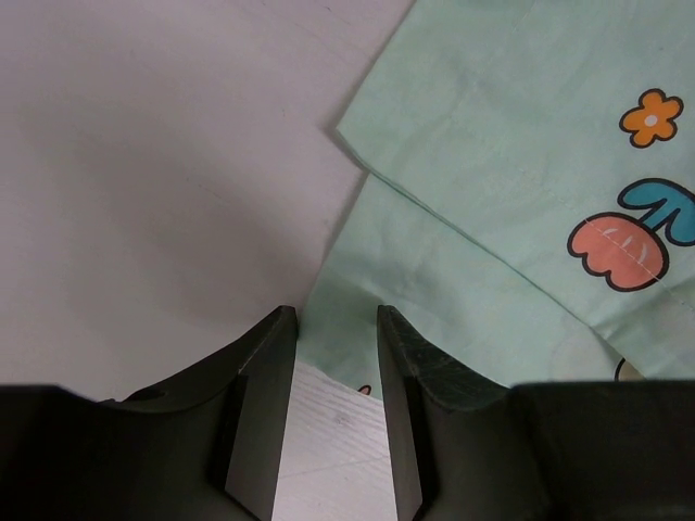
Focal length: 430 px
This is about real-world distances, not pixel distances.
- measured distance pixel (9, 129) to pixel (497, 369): 0.184 meters.
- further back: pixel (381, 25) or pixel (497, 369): Pixel (497, 369).
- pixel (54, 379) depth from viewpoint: 0.154 meters.
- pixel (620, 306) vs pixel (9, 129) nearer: Pixel (9, 129).
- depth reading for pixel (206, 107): 0.132 meters.
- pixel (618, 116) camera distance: 0.136 meters.
